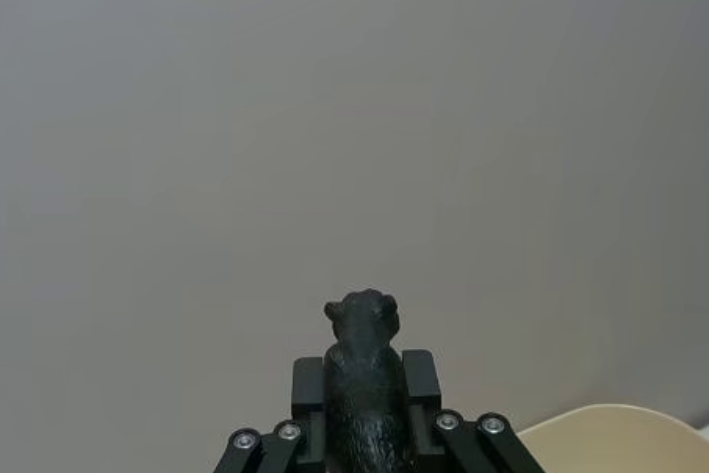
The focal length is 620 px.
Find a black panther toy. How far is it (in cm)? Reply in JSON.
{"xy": [367, 390], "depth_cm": 16.7}
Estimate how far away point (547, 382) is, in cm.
37.8
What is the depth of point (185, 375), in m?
0.257
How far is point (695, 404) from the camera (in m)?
0.479
